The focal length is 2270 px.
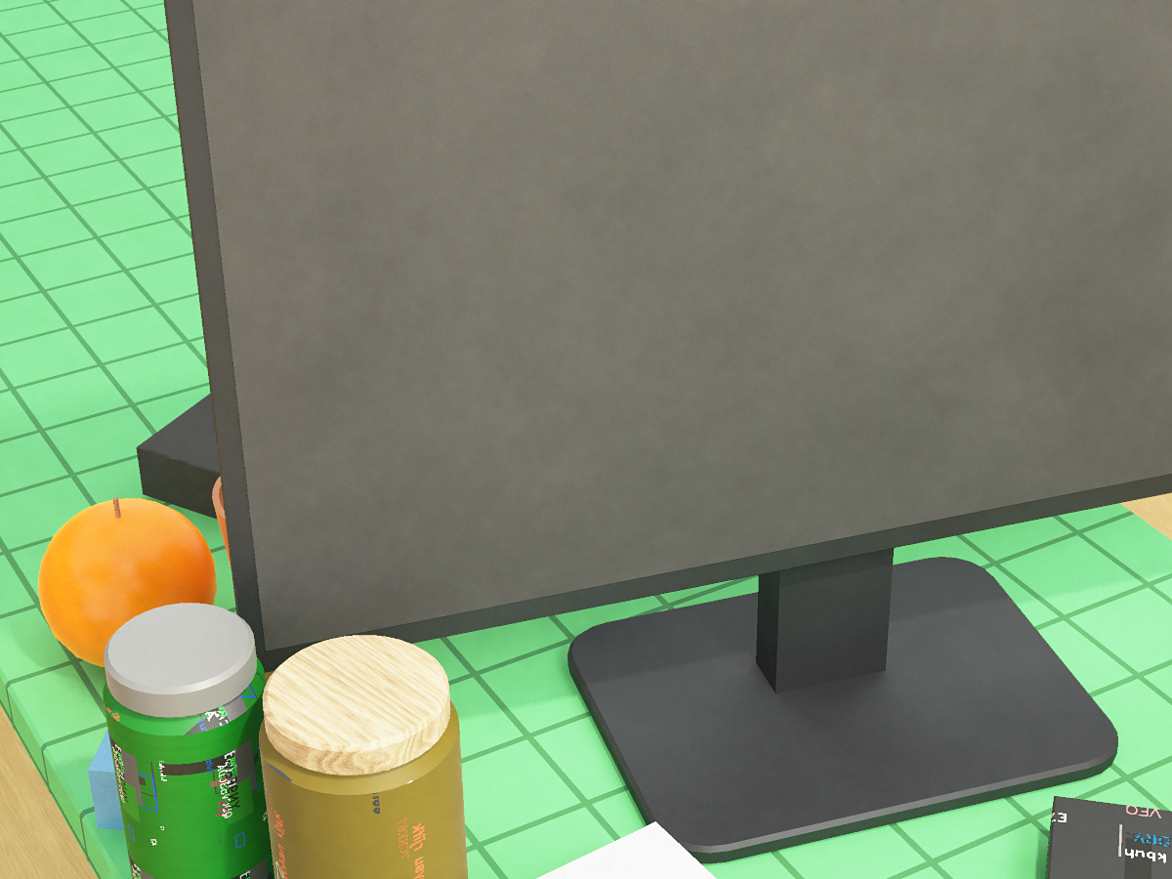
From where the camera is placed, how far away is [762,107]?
87.4 cm

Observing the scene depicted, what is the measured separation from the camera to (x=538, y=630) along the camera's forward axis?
1104mm

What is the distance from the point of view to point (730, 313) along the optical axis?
917 millimetres

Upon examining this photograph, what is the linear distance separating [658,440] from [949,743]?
20.3cm

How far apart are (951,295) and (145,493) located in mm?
478

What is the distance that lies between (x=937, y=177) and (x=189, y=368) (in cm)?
56.0

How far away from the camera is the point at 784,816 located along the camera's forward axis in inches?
38.27

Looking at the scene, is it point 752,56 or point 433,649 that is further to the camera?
point 433,649

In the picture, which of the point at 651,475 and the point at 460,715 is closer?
the point at 651,475

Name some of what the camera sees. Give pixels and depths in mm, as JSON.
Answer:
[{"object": "jar", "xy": [188, 743], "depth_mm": 870}]

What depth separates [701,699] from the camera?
1.041m

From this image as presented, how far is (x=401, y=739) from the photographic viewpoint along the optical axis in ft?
2.736

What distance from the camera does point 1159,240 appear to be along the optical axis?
96.5cm

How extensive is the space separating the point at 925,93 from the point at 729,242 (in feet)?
0.317

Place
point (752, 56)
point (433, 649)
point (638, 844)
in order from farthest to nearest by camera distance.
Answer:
point (433, 649) > point (638, 844) > point (752, 56)

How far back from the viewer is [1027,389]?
98.5cm

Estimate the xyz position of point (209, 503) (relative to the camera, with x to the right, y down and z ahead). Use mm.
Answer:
(-197, 34, 1187)

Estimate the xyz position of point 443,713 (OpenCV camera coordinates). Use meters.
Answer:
(-0.053, 0.103, 0.851)
